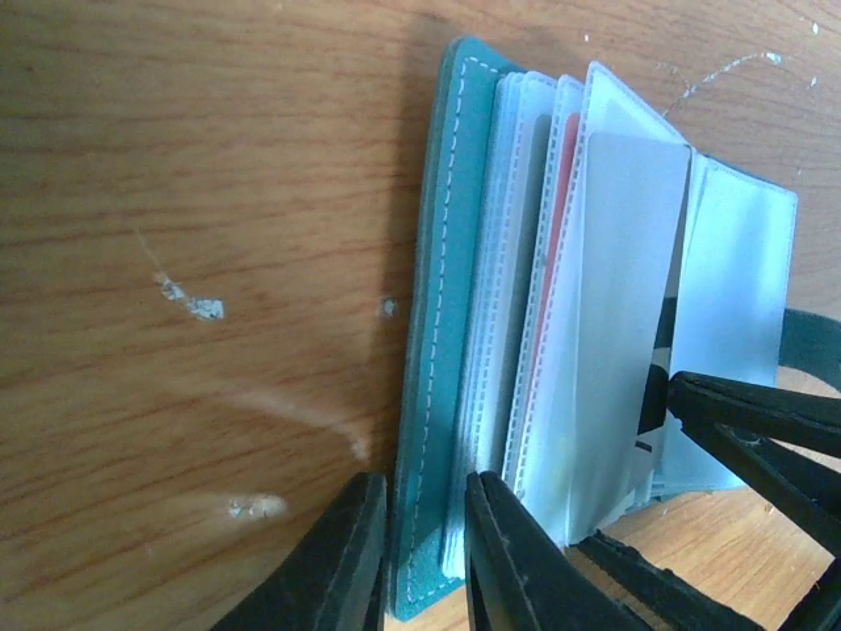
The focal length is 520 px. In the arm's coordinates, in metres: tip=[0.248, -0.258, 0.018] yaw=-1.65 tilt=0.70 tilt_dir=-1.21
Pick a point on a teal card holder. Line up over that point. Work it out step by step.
Teal card holder: pixel (440, 329)
Where the gripper would land: (423, 505)
Error right in the image ~ 0.002 m
Error up in the image ~ 0.033 m
Image right, in the arm's axes = (cos(yaw), sin(yaw)) = (cos(-1.65), sin(-1.65)) = (-0.079, -0.997)
Image up, in the arm's axes = (-sin(yaw), cos(yaw)) = (0.997, -0.079)
Move = error right * image right + error up * image up = 0.002 * (-0.079, -0.997) + 0.033 * (0.997, -0.079) = (0.033, -0.005) m
New position = tip + move = (0.248, -0.258) + (0.033, -0.005) = (0.281, -0.263) m
Length of the move = sqrt(0.033**2 + (-0.005)**2) = 0.033 m
Lined up before the move (within 0.02 m)? 0.033 >= 0.02, so no
